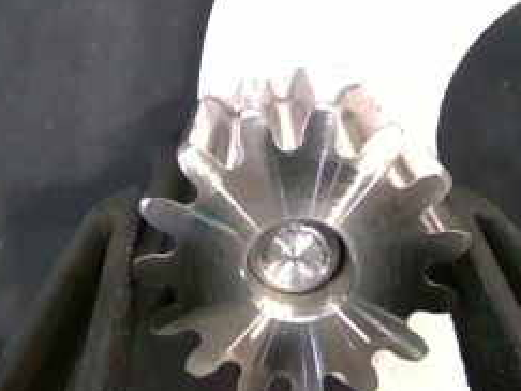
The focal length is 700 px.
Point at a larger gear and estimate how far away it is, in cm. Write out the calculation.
Position in the image: (303, 267)
Opposite edges: (233, 361), (376, 124)
Size in the image = sqrt((376 - 233)^2 + (361 - 124)^2) = 277 px
Real size ≈ 4.2 cm
Distance = focal length * real size / size in the image = 700 * 4.2 / 277 = 10.6 cm
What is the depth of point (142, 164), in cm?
14.4
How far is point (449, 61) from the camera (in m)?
0.125
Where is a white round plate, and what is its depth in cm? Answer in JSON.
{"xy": [384, 16], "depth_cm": 12.1}
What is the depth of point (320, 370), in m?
0.111
